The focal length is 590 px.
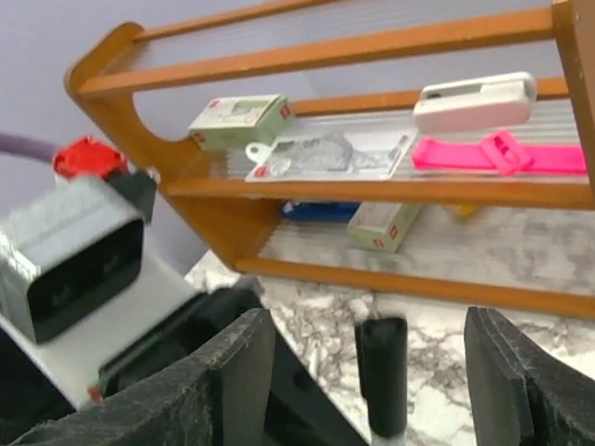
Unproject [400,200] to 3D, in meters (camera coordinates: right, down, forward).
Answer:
(0.086, -0.018, 0.473)

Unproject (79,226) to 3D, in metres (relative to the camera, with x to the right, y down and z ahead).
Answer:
(-0.063, 0.001, 0.185)

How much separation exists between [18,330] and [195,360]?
0.113 m

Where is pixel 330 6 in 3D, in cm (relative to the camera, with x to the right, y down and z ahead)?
(2.8, -16.8, 46.2)

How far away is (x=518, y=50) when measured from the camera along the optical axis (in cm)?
58.4

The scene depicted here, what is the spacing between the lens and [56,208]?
0.186 meters

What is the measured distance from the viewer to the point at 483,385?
11.2 cm

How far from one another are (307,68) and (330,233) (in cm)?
35.4

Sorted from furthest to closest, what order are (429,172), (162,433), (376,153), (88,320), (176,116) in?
(176,116) → (376,153) → (429,172) → (88,320) → (162,433)

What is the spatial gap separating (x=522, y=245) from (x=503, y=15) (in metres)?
0.311

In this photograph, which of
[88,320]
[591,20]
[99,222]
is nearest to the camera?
[99,222]

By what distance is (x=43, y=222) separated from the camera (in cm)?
18.3

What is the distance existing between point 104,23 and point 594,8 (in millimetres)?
612

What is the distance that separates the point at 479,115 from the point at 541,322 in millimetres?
195

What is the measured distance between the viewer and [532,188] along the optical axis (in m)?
0.400

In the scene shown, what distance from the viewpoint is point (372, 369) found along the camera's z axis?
5.73 inches

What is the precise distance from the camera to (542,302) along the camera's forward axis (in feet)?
1.618

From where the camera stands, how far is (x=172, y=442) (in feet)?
0.266

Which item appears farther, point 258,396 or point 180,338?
point 180,338

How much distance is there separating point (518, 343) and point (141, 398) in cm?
6.7

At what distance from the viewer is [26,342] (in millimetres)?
202

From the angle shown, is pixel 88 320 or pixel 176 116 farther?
pixel 176 116

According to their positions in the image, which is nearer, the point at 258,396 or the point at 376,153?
the point at 258,396
